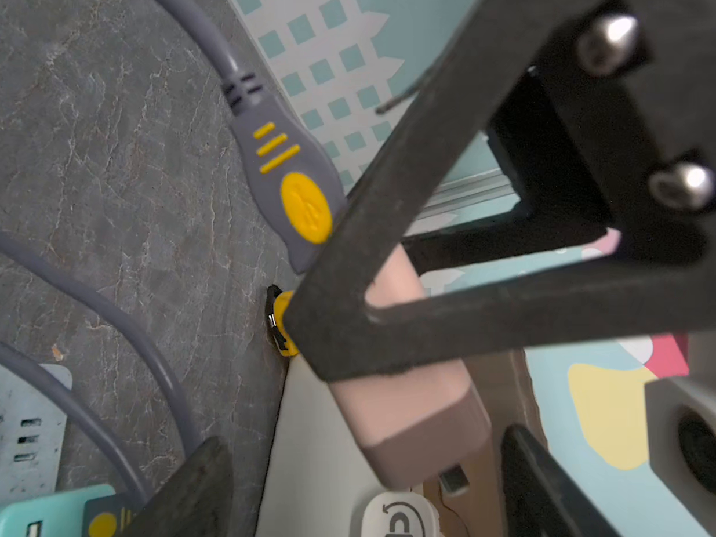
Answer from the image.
Of the grey plug at (287, 171) and the point at (66, 24), the camera is farther from the point at (66, 24).
Of the point at (105, 127) and the point at (534, 338), the camera is farther from the point at (105, 127).
Of the point at (600, 401) and the point at (80, 278), the camera is farther from the point at (600, 401).
Of the point at (48, 252) and the point at (246, 327), the camera is farther from the point at (246, 327).
